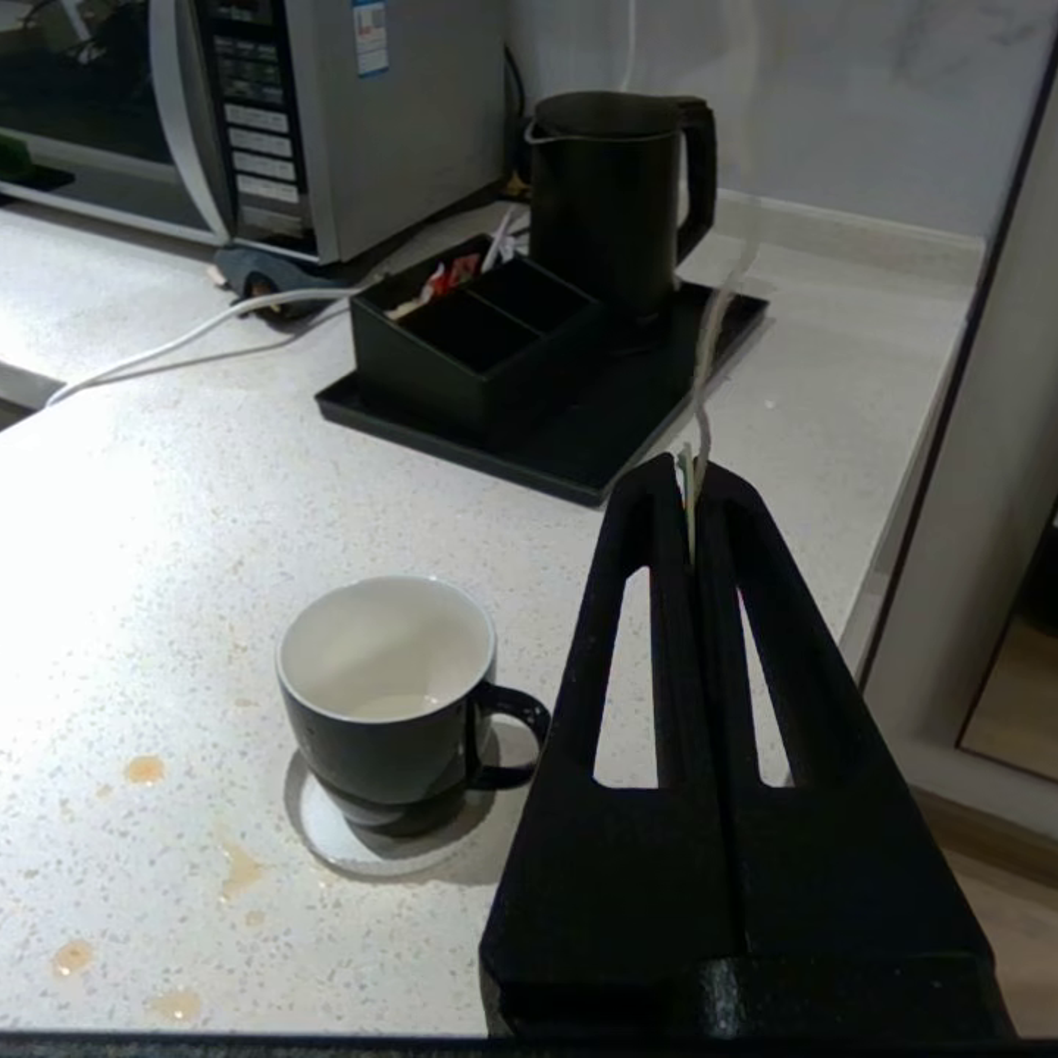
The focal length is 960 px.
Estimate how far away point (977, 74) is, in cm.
88.8
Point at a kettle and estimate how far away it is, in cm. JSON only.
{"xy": [609, 240], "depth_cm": 75.4}
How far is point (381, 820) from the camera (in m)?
0.428
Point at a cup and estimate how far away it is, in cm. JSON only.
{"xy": [387, 648], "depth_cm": 41.2}
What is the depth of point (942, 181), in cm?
95.5
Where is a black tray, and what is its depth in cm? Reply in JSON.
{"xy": [570, 457], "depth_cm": 68.5}
